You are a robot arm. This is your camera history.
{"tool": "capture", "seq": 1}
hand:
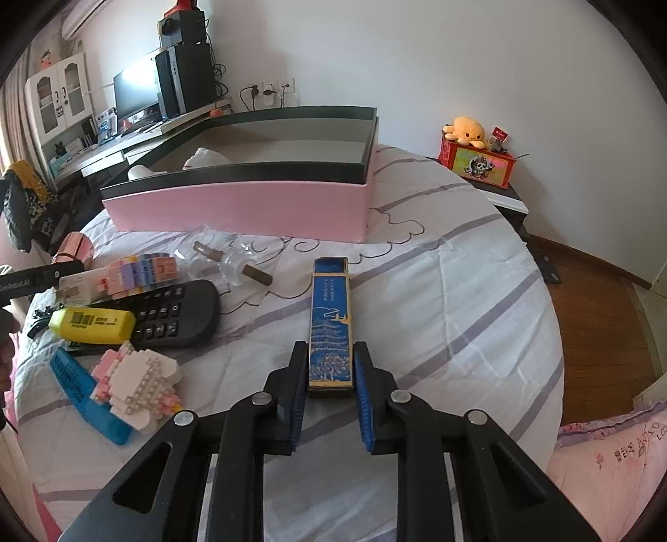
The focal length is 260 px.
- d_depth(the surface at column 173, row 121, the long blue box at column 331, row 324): 62 centimetres
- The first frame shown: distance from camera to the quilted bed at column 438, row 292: 14 centimetres
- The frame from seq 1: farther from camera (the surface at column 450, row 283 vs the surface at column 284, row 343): the surface at column 450, row 283
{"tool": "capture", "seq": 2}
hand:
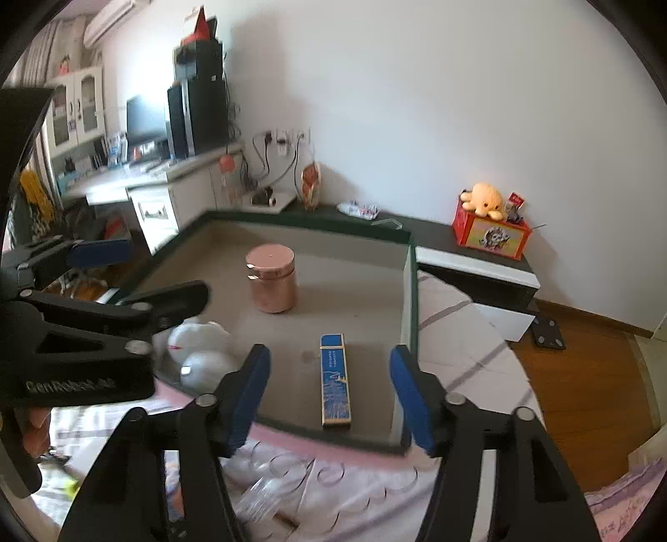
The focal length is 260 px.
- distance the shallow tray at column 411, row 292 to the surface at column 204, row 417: 19 centimetres
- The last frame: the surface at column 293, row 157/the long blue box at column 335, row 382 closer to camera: the long blue box at column 335, row 382
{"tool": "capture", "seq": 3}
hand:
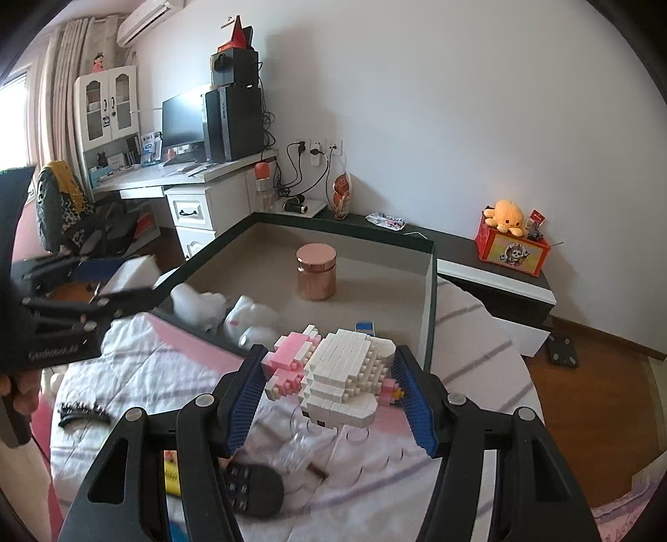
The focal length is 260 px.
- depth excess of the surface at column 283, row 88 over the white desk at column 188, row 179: 13 centimetres
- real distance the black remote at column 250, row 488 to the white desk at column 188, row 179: 107 centimetres
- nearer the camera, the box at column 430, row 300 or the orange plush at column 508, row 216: the box
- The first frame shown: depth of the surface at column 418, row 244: 17 centimetres
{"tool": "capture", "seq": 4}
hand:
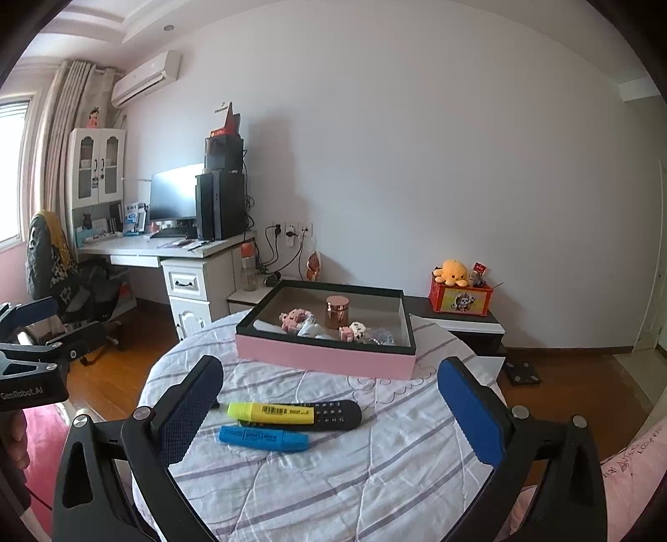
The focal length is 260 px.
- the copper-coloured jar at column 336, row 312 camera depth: 48 centimetres
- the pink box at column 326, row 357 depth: 36 centimetres
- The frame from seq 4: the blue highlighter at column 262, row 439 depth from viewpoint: 24 centimetres
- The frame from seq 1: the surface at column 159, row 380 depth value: 10 centimetres
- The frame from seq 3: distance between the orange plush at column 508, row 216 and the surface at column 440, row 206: 35 centimetres
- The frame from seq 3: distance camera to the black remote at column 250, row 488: 13 centimetres
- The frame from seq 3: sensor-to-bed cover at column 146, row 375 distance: 21 centimetres
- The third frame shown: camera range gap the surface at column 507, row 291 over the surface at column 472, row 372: 60 centimetres
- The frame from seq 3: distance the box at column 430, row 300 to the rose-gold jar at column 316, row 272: 12 centimetres
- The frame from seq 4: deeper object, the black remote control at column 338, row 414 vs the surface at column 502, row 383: the surface at column 502, row 383
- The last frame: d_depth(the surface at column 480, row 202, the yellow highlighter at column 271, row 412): 96 centimetres
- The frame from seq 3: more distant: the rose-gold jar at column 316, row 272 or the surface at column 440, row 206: the surface at column 440, row 206
